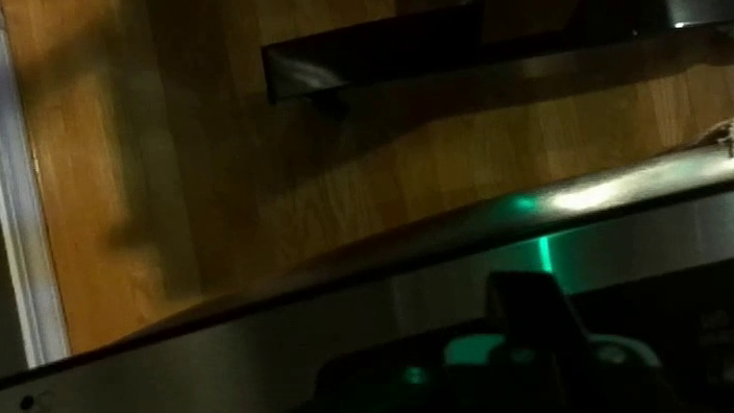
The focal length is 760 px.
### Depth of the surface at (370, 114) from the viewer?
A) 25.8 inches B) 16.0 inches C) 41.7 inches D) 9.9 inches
C)

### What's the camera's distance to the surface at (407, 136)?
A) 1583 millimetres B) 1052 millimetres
B)

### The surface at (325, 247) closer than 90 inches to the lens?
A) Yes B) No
A)

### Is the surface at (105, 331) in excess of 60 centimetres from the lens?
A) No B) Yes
B)

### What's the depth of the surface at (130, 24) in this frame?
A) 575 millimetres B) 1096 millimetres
B)

